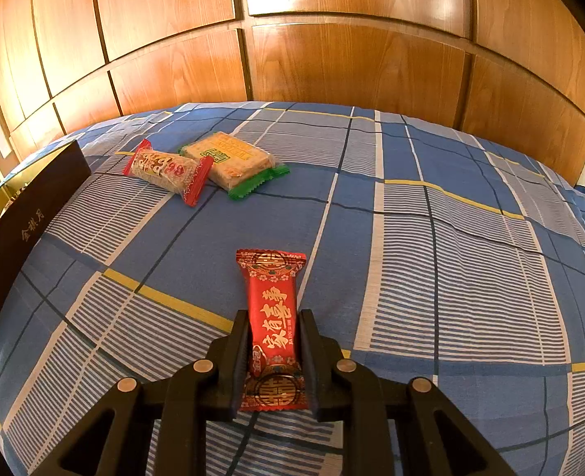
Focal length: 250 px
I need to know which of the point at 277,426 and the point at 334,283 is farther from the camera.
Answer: the point at 334,283
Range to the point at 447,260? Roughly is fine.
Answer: around 14 centimeters
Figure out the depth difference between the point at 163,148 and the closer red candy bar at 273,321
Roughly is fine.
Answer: around 16 centimeters
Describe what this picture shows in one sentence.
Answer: A dark gripper is positioned around a small shiny red packet on a striped and checked cloth, with two more wrapped items and part of a dark box further back and curved wooden panels behind.
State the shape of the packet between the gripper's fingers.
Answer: The packet is a narrow rectangle.
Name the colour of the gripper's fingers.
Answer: The gripper's fingers are black.
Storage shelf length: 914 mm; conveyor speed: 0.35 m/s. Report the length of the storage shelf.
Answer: The storage shelf is 914 mm long.
